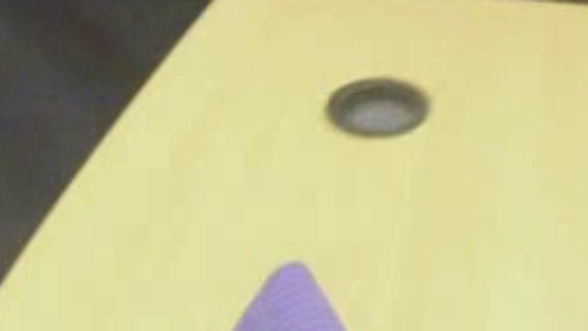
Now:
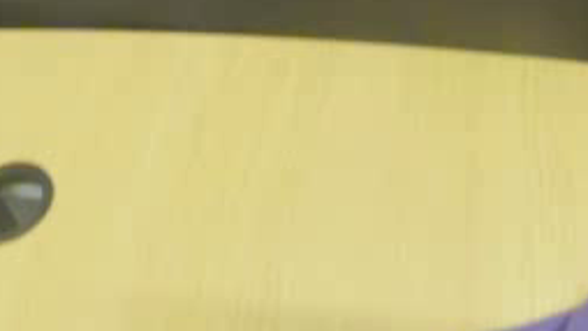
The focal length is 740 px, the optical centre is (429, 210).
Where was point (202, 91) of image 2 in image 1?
[552, 34]
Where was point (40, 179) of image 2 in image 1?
[409, 89]
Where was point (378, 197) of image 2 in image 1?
out of view
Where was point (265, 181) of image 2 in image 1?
out of view
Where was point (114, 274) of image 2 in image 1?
[535, 160]
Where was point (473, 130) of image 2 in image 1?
out of view
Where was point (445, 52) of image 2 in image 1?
out of view
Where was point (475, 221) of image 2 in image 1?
out of view
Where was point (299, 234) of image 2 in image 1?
out of view
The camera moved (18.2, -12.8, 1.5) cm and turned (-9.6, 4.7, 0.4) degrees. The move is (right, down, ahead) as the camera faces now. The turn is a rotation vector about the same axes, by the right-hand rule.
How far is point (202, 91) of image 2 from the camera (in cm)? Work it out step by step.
Match in image 1: (552, 34)
Lens distortion: too large to triangulate
Depth ≈ 43.5 cm
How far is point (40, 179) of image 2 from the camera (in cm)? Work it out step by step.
Match in image 1: (409, 89)
Lens distortion: too large to triangulate
Depth ≈ 38.4 cm
